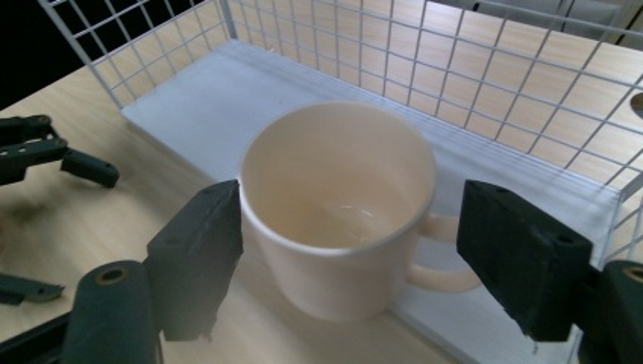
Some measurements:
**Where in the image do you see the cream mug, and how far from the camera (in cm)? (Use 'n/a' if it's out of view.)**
[338, 200], 20.7 centimeters

